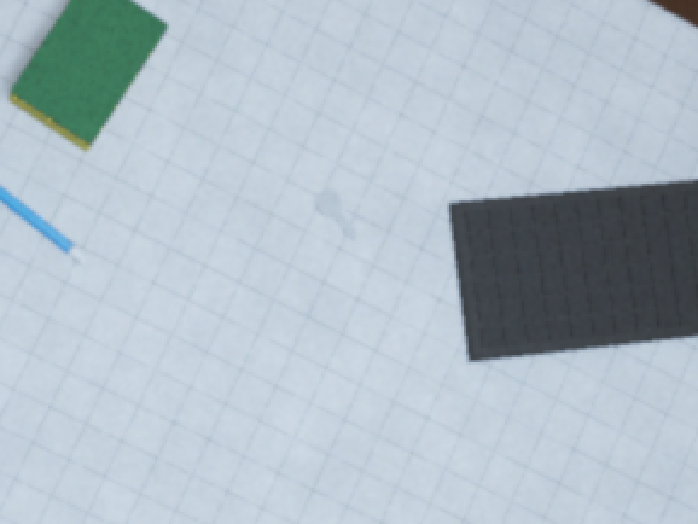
the sponge at pixel [88, 61] distance from viewpoint: 1.37 meters
the pencil at pixel [18, 208] distance from viewpoint: 1.36 meters
pixel [658, 235] distance from viewpoint: 1.48 meters
